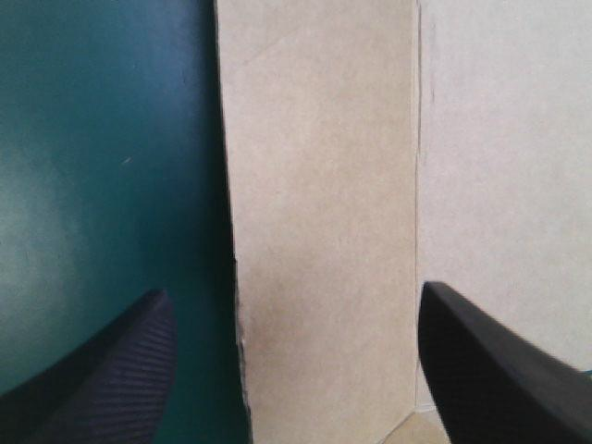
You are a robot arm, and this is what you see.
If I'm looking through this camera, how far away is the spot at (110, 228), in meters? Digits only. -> 0.172
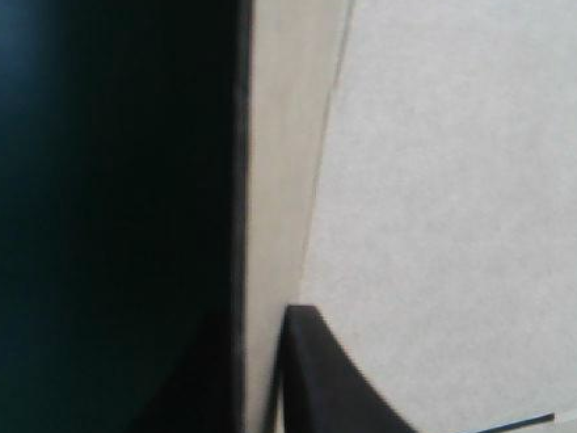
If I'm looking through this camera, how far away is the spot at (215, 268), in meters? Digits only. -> 0.157
